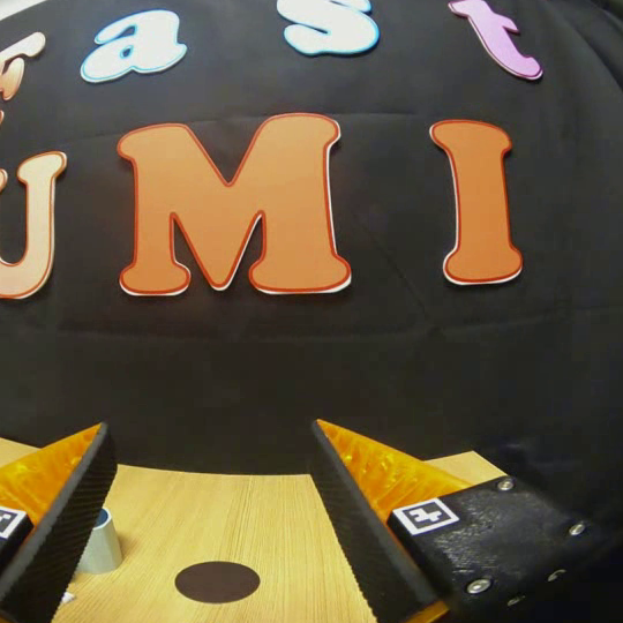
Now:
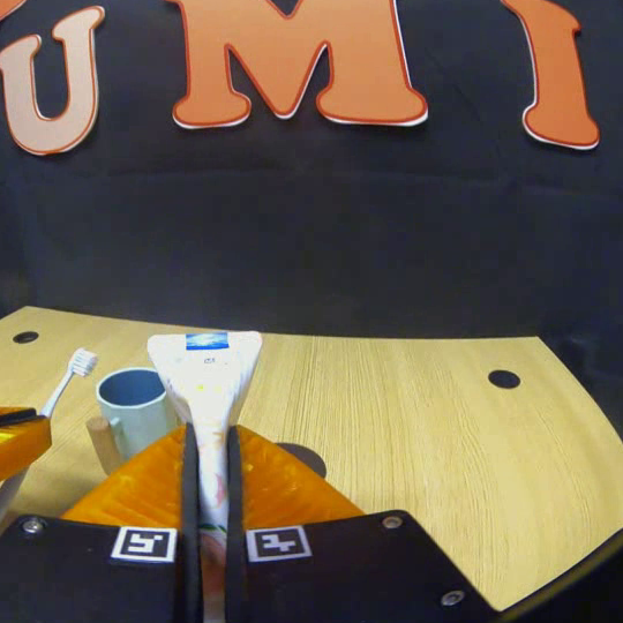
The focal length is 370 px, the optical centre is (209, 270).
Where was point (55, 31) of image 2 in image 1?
[21, 171]
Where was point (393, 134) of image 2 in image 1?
[319, 299]
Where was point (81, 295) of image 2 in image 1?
[27, 432]
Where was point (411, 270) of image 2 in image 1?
[339, 416]
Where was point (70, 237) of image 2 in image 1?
[19, 377]
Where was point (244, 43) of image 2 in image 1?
[187, 212]
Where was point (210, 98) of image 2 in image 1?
[154, 267]
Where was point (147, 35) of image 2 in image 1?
[103, 189]
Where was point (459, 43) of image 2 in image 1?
[386, 200]
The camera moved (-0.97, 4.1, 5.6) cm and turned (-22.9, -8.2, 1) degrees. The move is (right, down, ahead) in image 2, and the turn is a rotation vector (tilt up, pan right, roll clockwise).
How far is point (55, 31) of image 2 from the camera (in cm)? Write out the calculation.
Match in image 1: (21, 171)
Lens distortion: too large to triangulate
Depth by eye ≈ 49.7 cm
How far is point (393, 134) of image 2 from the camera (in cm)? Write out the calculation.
Match in image 1: (319, 299)
Lens distortion: too large to triangulate
Depth by eye ≈ 40.1 cm
